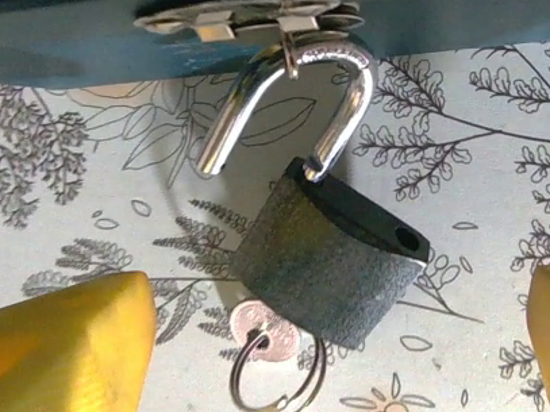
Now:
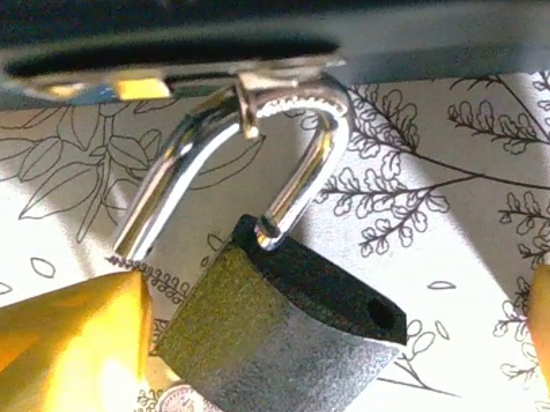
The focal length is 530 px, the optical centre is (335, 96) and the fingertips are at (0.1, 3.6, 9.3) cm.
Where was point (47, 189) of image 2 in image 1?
[144, 146]
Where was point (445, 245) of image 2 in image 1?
[468, 191]
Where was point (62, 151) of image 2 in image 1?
[155, 115]
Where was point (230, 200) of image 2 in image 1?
[287, 153]
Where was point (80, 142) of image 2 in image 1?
[169, 108]
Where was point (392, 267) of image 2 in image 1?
[422, 209]
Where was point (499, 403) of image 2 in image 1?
[516, 328]
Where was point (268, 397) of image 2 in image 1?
[316, 305]
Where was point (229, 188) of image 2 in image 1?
[287, 143]
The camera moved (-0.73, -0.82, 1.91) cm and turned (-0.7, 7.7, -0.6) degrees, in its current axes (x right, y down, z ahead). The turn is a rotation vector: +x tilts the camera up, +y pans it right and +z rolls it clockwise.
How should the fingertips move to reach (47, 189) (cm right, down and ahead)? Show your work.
Match in image 1: (144, 146)
Lens distortion: small
Without the rotation = (144, 146) rotated by (0.7, -7.7, 0.6) degrees = (59, 140)
Disparity in y = 140 - 189 = -49 px
Pixels from centre = 140 - 96 = 44 px
Depth = (focal length × move down - pixels from centre × move ahead) / disparity = (530 × (-0.82) - 44 × 1.91) / (-49) = (-434.6 - 84.04) / (-49) = -518.64 / (-49) = 10.6 cm
Right of the camera = (x - centre x) × depth / focal length = (47 - 335) × 10.6 / 530 = -5.8 cm
Down from the camera = (y - centre y) × depth / focal length = (189 - 96) × 10.6 / 530 = 1.9 cm
Offset = (right, down, depth) - fingertips = (-5.8, 1.9, 10.6) - (0.1, 3.6, 9.3) = (-5.9, -1.7, 1.3) cm
Between the fingers? no
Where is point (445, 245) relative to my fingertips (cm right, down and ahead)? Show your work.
Match in image 1: (468, 191)
Lens distortion: small
Without the rotation = (468, 191) rotated by (0.7, -7.7, 0.6) degrees = (393, 183)
Disparity in y = 183 - 245 = -62 px
Pixels from centre = 183 - 96 = 87 px
Depth = (focal length × move down - pixels from centre × move ahead) / disparity = (530 × (-0.82) - 87 × 1.91) / (-62) = (-434.6 - 166.17) / (-62) = -600.77 / (-62) = 9.7 cm
Right of the camera = (x - centre x) × depth / focal length = (445 - 335) × 9.7 / 530 = 2.0 cm
Down from the camera = (y - centre y) × depth / focal length = (245 - 96) × 9.7 / 530 = 2.7 cm
Offset = (right, down, depth) - fingertips = (2.0, 2.7, 9.7) - (0.1, 3.6, 9.3) = (1.9, -0.9, 0.4) cm
Between the fingers? maybe
